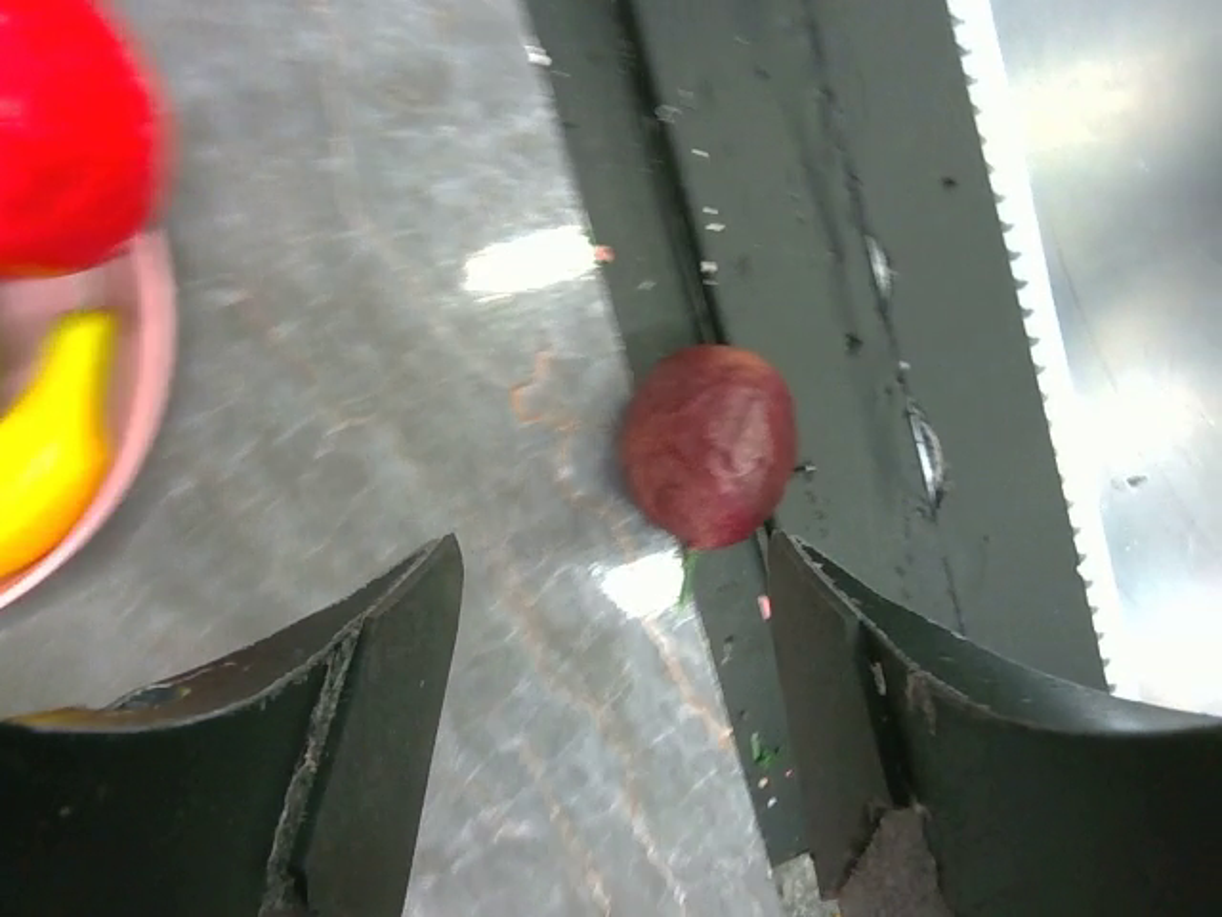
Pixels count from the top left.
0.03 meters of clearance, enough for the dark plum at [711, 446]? No.
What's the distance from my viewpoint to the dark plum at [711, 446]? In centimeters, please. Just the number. 22.1
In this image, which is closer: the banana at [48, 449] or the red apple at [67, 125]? red apple
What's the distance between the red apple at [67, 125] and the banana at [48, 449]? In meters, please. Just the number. 0.092
